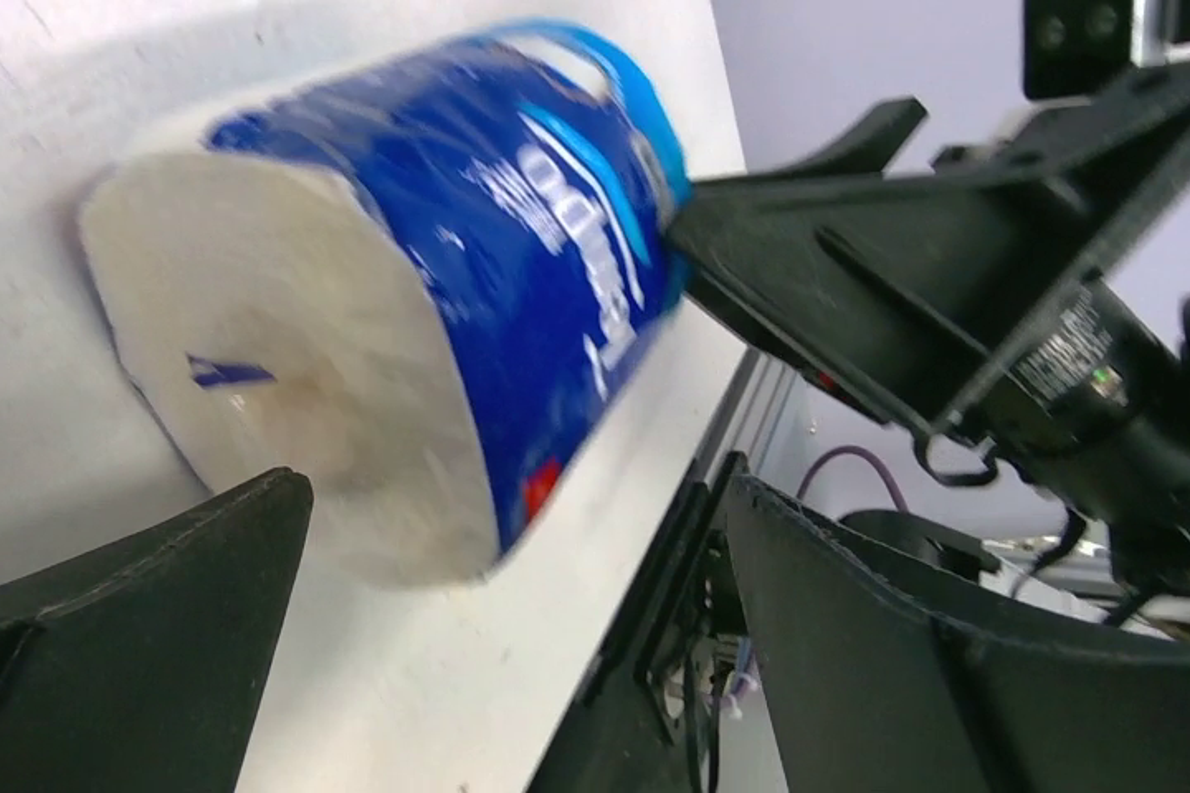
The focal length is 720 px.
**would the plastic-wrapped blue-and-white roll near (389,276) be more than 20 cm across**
No

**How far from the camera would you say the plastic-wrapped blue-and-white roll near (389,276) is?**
110 mm

